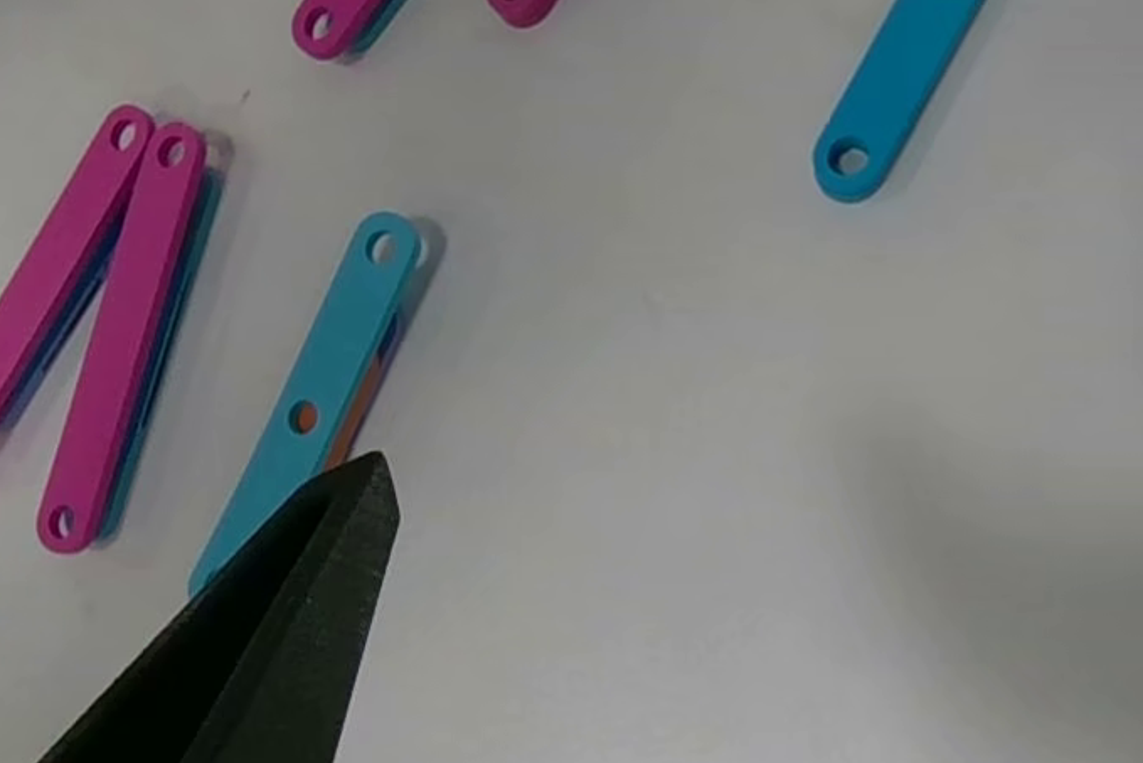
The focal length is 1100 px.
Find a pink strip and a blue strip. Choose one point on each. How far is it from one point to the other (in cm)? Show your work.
Pink strip: at (164, 192), depth ≈ 31.5 cm
Blue strip: at (913, 49), depth ≈ 26.1 cm
Offset in the image plane ≈ 20.8 cm
Depth offset = 31.5 - 26.1 = 5.4 cm
Straight-line distance = √(offset in the image plane² + depth offset²) = √(20.8² + 5.4²) = 21.5 cm
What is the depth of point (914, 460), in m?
0.255
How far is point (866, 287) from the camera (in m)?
0.265
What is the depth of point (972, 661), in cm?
24.6
